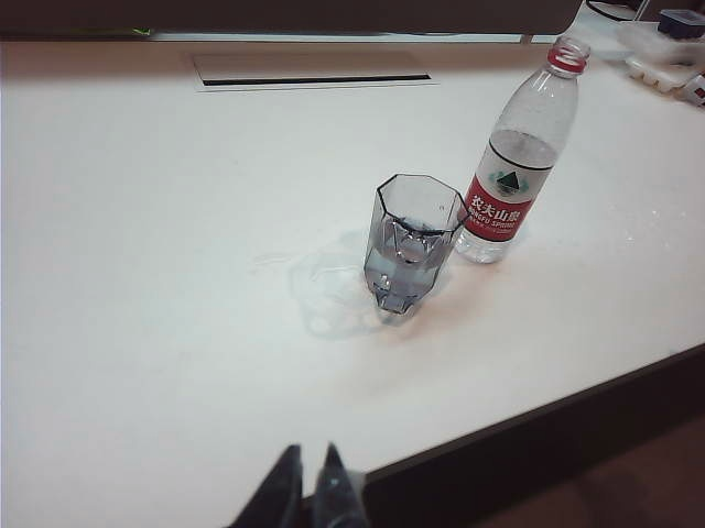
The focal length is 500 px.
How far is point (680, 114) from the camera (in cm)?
94.2
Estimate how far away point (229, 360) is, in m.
0.40
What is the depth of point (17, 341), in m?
0.38
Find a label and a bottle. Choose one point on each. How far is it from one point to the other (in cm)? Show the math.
Label: pixel (502, 191), depth ≈ 47.5 cm
Bottle: pixel (527, 140), depth ≈ 44.0 cm
Difference across the image ≈ 4.2 cm
Depth difference = 47.5 − 44.0 = 3.5 cm
Distance = √(difference across the image² + depth difference²) = √(4.2² + 3.5²) = 5.5 cm
